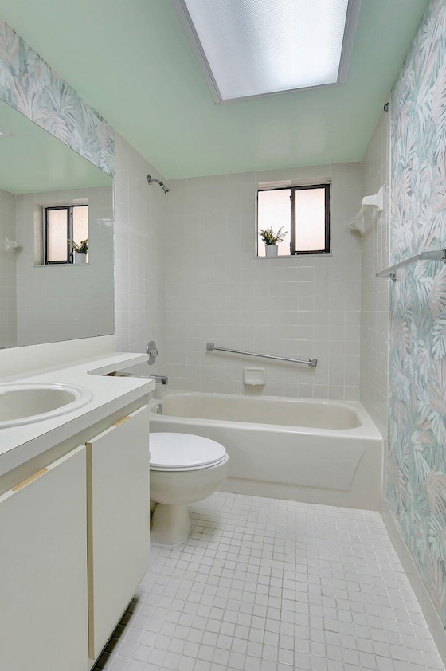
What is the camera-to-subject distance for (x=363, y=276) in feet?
8.14

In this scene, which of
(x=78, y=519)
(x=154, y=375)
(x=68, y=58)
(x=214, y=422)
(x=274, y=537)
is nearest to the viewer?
(x=78, y=519)

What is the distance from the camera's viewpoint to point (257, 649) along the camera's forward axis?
1128 millimetres

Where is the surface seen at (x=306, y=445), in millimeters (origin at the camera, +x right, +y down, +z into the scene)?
(468, 618, 1975)

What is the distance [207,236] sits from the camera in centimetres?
280

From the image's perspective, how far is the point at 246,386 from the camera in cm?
281

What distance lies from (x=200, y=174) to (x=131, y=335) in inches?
58.1

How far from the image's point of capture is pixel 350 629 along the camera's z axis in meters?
1.20

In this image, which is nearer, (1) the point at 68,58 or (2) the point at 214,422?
(1) the point at 68,58

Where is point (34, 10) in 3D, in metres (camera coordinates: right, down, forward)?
(-0.68, -1.18, 1.16)

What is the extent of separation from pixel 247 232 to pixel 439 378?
1.96 metres

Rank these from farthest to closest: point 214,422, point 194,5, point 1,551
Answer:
point 214,422 → point 194,5 → point 1,551

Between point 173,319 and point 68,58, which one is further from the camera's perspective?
point 173,319

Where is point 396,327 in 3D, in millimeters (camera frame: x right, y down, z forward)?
(808, -40, 1618)

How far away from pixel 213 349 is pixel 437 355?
190cm

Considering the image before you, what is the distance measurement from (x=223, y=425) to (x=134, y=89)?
73.2 inches

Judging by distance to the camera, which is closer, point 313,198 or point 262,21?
point 262,21

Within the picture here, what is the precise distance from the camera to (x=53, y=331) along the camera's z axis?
1.56 meters

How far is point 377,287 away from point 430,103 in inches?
40.1

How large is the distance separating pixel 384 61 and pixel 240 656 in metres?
2.31

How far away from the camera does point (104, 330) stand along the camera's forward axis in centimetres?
193

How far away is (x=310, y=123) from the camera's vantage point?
195 cm

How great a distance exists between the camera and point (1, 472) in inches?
23.6
